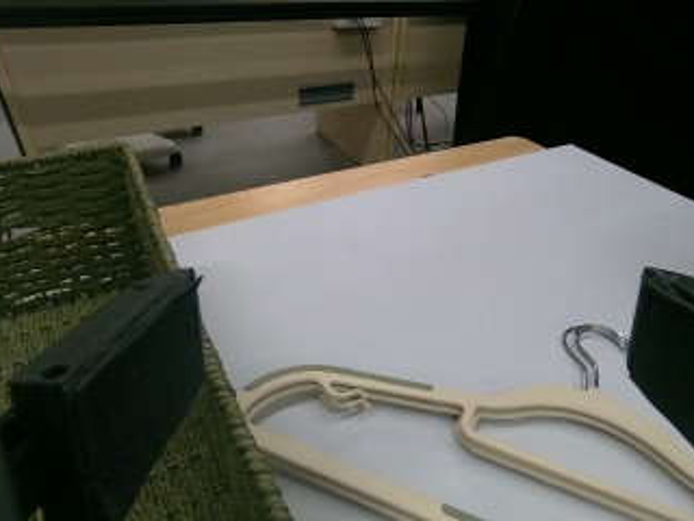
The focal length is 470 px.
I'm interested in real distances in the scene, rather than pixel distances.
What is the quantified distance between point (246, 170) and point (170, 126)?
494 mm

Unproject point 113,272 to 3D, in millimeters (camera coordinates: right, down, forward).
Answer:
(-185, 9, 381)

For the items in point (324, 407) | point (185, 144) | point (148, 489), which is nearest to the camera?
point (148, 489)

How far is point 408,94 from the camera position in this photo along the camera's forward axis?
1.778m

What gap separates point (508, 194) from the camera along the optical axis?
0.567 metres

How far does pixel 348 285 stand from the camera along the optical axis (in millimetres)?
412

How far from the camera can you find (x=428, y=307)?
1.285 feet

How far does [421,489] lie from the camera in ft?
0.871

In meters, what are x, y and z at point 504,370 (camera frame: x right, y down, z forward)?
(0.115, 0.080, 0.339)

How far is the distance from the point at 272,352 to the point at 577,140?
120.3 centimetres

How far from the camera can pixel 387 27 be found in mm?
1592

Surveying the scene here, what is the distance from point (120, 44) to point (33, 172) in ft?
3.745

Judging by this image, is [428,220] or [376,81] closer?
[428,220]

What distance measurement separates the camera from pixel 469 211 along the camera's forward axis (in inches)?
20.72

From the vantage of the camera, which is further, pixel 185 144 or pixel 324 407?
pixel 185 144

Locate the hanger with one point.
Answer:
[515, 411]

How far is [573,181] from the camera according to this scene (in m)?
0.606

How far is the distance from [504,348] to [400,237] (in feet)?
0.537
